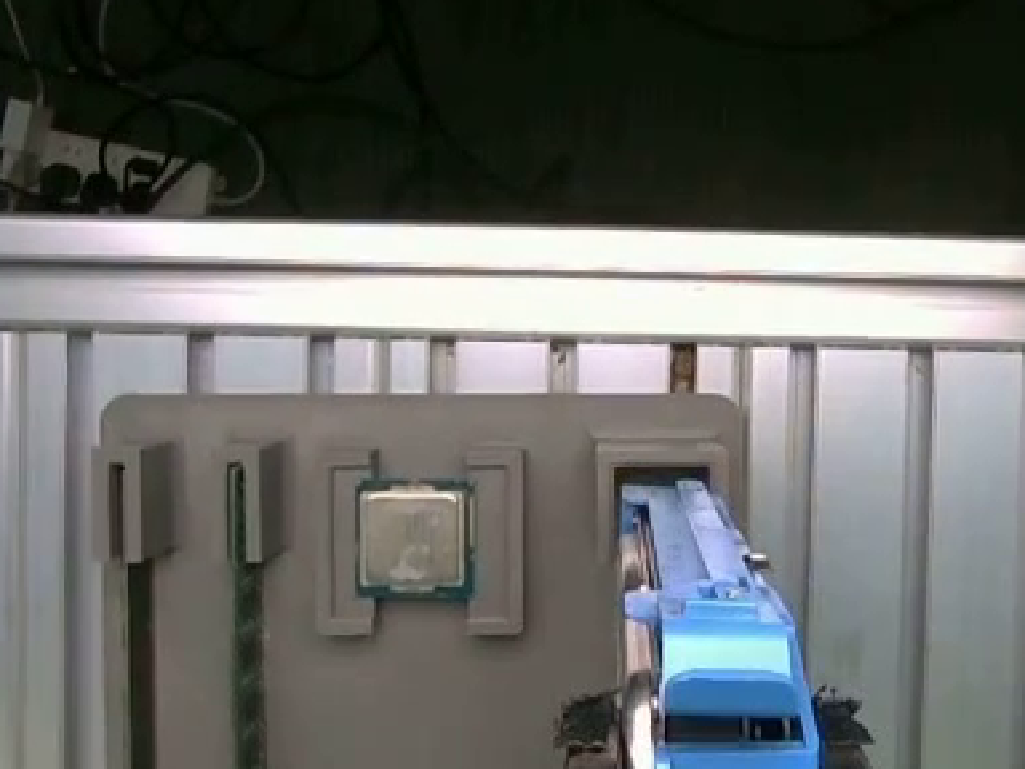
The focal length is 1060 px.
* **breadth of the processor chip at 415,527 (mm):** 35
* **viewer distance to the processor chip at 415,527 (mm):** 331
